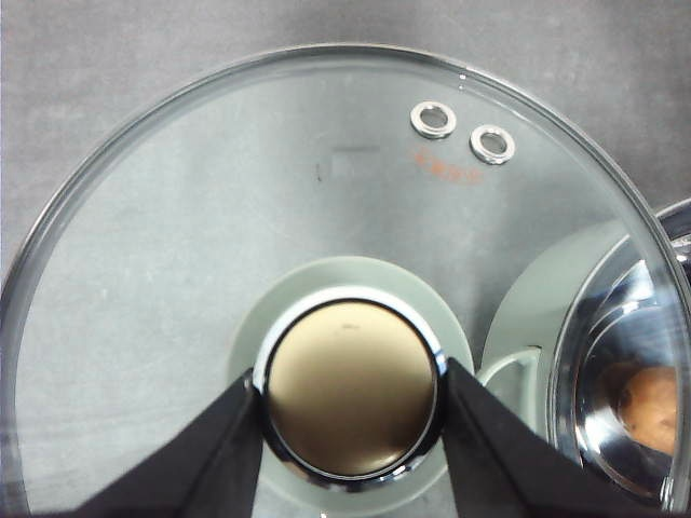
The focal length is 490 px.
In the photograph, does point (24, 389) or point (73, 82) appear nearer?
point (24, 389)

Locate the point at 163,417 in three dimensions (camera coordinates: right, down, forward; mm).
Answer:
(-143, 116, 359)

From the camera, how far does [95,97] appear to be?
41.3cm

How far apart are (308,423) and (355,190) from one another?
12.44 inches

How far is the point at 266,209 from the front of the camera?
0.415 metres

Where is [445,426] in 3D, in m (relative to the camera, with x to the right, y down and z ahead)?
(0.020, 0.039, 0.113)

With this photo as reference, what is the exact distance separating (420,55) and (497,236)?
24.3 cm

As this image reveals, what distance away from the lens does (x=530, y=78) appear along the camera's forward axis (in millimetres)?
419

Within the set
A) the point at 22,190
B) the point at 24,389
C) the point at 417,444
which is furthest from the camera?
the point at 22,190

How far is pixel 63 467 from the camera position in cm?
33.5

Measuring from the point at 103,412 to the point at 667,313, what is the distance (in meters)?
0.352

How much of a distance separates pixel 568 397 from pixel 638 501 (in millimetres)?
63

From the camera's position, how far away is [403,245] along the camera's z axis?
413mm

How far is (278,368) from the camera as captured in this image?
0.114m

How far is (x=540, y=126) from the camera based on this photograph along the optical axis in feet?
0.591

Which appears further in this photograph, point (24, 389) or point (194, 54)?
point (194, 54)

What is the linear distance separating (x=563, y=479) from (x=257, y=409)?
0.063m

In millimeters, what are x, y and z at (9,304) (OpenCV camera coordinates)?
(-117, 16, 165)

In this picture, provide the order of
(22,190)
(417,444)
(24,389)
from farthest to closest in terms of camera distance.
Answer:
(22,190), (24,389), (417,444)

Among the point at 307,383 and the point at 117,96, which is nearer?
the point at 307,383

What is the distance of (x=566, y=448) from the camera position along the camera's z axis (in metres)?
0.246

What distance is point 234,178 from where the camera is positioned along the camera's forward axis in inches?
16.00

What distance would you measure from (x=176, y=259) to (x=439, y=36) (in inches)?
11.51
